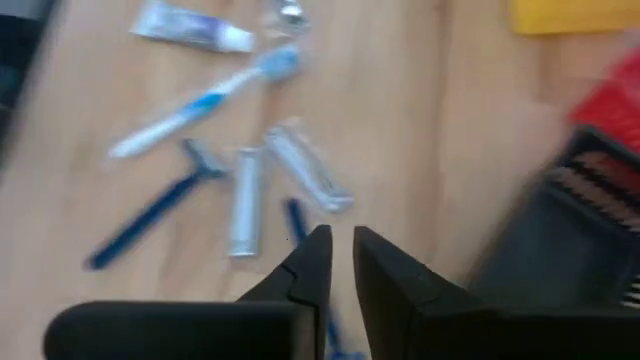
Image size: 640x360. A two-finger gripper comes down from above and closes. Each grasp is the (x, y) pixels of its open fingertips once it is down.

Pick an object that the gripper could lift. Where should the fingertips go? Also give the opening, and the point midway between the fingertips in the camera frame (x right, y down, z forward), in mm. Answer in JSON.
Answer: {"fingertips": [[202, 88], [219, 121]], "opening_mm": 33, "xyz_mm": [-83, -60, 251]}

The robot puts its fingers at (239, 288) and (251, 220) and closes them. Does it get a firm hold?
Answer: No

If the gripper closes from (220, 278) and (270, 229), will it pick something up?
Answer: No

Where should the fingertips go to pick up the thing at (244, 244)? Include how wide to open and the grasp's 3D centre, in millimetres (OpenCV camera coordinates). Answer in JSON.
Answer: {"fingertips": [[211, 236], [278, 239]], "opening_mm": 47, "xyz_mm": [-51, 39, 226]}

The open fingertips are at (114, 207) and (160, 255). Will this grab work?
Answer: Yes

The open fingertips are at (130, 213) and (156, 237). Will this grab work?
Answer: Yes

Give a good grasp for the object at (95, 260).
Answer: [[130, 194], [173, 242]]

